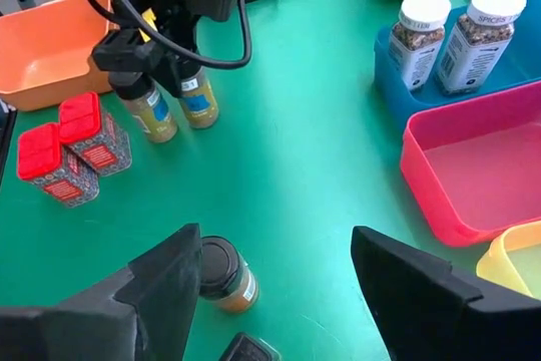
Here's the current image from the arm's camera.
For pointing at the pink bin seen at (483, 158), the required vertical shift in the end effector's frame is down.
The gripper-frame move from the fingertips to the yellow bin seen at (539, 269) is 25 centimeters to the right, 12 centimeters down and 15 centimeters forward.
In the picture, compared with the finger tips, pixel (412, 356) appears lower.
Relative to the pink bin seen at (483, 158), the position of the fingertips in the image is lower.
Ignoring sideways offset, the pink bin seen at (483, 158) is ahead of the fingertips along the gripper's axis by 24 centimeters.
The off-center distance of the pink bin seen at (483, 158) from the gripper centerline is 24 centimeters to the right.
